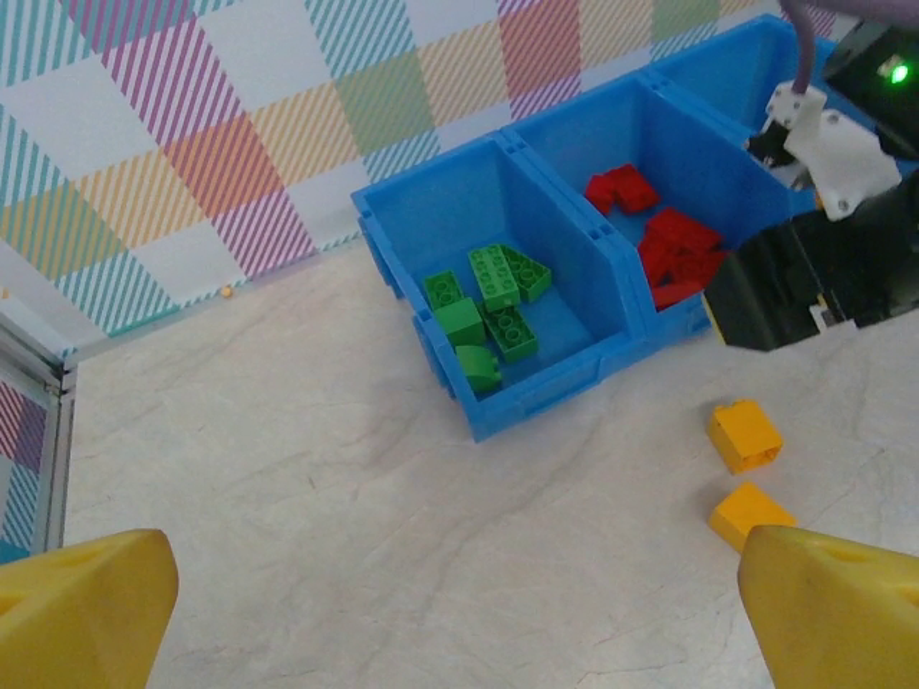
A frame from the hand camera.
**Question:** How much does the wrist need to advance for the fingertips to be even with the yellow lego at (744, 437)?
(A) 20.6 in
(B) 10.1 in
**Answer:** B

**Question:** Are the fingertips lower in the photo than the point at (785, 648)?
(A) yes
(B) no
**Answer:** B

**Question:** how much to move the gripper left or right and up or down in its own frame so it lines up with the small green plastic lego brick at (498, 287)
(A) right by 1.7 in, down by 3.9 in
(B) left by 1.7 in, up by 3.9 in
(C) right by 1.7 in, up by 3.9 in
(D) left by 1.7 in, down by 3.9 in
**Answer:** A

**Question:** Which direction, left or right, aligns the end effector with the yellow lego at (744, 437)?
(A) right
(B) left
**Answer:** A

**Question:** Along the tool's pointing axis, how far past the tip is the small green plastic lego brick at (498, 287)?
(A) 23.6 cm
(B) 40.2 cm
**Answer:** B

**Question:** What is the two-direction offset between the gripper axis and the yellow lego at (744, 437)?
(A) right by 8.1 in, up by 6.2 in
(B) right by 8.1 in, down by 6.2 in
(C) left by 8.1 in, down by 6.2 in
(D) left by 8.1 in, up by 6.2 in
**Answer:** B

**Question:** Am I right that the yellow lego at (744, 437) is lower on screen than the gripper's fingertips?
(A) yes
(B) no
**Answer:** B

